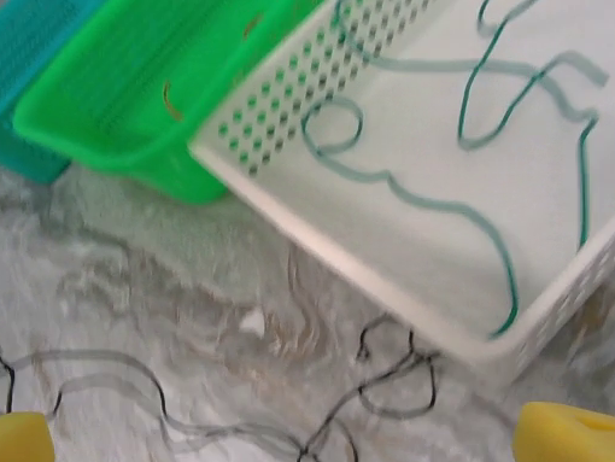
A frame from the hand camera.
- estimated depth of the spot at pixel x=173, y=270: 15.0 in.
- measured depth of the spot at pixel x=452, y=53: 15.4 in.
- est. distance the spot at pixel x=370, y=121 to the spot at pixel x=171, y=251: 7.7 in.
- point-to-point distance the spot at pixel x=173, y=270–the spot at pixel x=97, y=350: 3.4 in.
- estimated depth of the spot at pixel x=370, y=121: 15.2 in.
